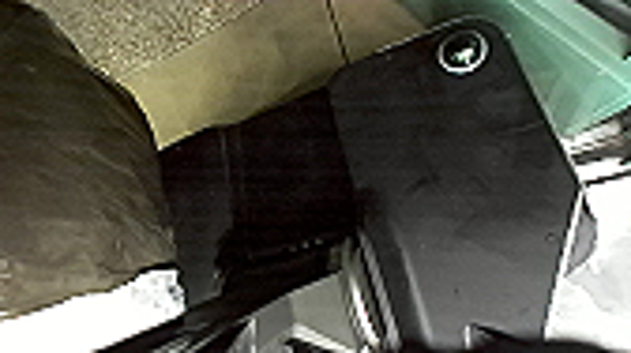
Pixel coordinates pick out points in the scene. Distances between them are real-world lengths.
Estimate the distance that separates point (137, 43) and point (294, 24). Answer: Approximately 499 millimetres
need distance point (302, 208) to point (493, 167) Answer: Approximately 253 millimetres
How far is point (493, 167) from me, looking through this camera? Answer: Approximately 386 millimetres
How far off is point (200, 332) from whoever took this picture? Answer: Approximately 226 millimetres
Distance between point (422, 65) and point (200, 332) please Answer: Approximately 396 millimetres
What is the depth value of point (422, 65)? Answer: Approximately 444 millimetres
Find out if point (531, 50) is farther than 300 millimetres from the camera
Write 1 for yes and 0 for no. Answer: 1
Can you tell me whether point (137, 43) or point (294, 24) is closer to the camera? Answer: Point (294, 24)
